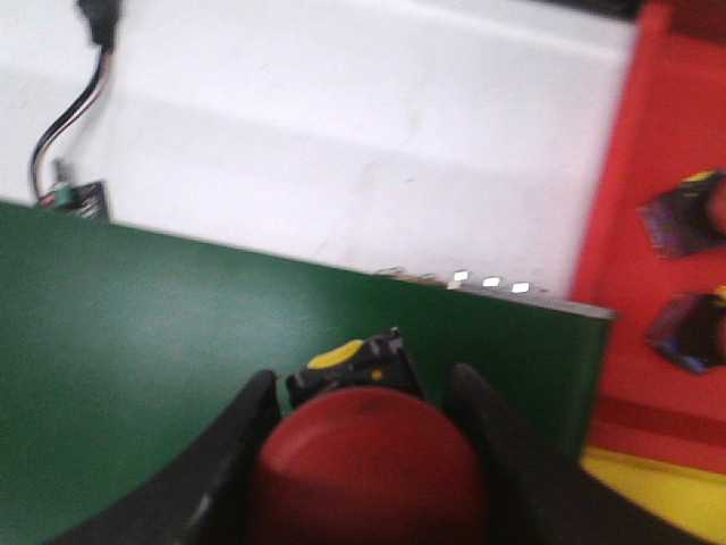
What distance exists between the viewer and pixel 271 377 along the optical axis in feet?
0.348

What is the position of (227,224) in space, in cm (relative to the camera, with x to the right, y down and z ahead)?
(-7.6, -2.0, 32.1)

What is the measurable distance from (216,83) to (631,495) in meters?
0.330

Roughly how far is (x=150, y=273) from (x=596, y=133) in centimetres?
25.6

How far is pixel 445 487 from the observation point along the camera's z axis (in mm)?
81

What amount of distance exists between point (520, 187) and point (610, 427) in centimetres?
13.7

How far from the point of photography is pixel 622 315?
31.5 centimetres

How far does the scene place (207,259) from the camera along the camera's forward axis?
0.826 ft

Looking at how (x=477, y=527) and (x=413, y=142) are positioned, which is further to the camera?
(x=413, y=142)

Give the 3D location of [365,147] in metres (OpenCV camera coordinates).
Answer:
(0.004, -0.066, 0.327)

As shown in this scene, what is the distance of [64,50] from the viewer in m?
0.330

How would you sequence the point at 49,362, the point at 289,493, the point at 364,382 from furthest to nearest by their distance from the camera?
the point at 49,362 → the point at 364,382 → the point at 289,493

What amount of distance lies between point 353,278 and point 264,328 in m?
0.046

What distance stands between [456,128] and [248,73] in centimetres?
12.6

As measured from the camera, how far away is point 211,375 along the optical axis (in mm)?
250

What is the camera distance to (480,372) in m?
0.250

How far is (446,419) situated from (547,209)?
0.851ft

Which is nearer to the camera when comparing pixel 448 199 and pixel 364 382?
pixel 364 382

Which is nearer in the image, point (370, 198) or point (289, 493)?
point (289, 493)

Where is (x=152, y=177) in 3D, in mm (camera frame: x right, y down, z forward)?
(-119, -47, 323)

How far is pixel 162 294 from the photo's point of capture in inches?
9.90

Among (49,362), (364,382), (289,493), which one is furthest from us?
(49,362)

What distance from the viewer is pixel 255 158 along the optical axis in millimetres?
326
